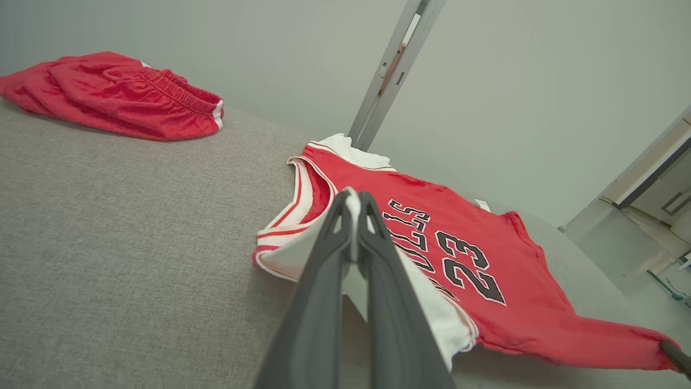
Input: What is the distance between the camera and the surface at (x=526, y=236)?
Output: The depth is 0.456 meters.
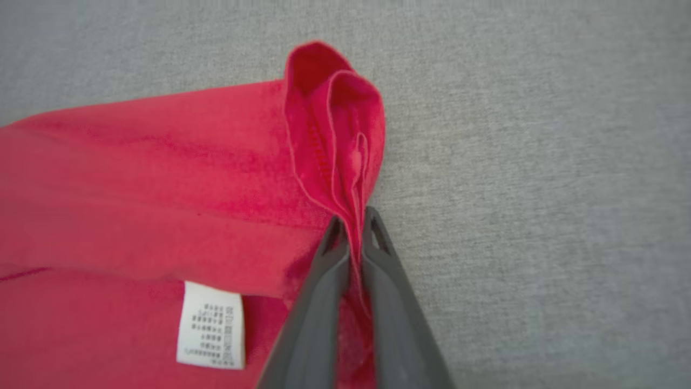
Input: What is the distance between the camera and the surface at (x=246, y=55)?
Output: The depth is 0.139 meters.
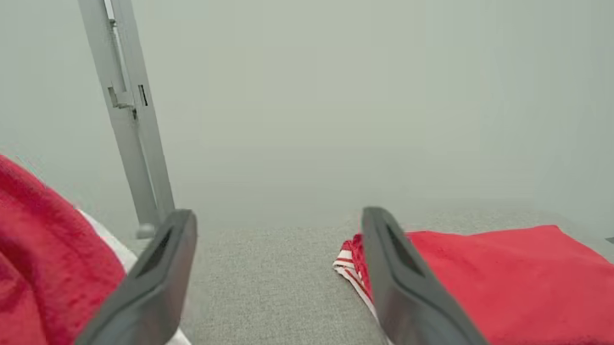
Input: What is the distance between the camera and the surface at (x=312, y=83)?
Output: The depth is 0.720 meters.
